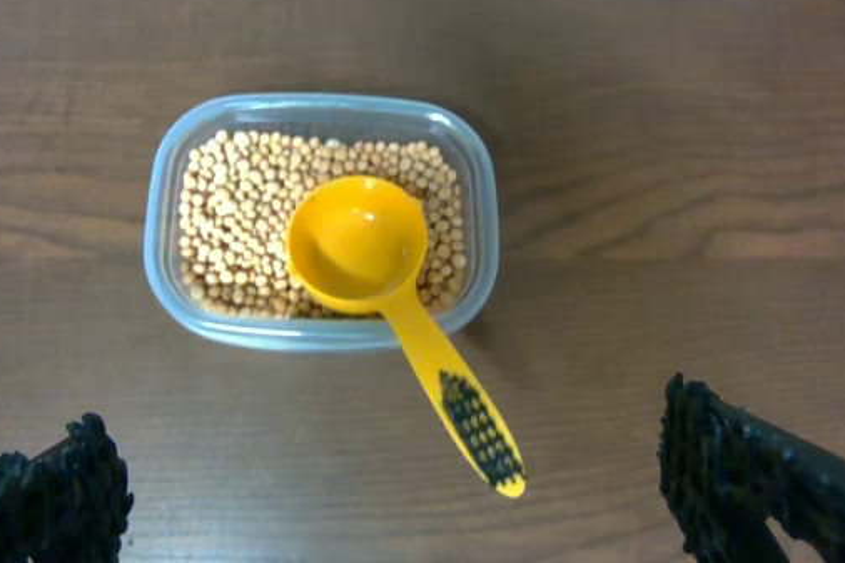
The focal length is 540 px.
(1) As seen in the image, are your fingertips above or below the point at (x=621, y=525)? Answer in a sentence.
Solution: The fingertips appear above the point at (x=621, y=525) in the image.
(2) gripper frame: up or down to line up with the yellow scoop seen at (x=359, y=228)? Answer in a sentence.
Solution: To aim directly at the yellow scoop seen at (x=359, y=228), the end effector must shift, in its own frame, down.
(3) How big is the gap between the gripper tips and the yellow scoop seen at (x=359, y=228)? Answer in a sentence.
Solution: Distance from the claw tips to the yellow scoop seen at (x=359, y=228) is estimated at 18 centimetres.
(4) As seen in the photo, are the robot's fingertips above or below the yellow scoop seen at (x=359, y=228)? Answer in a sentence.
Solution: In the photo, the robot's fingertips are below the yellow scoop seen at (x=359, y=228).
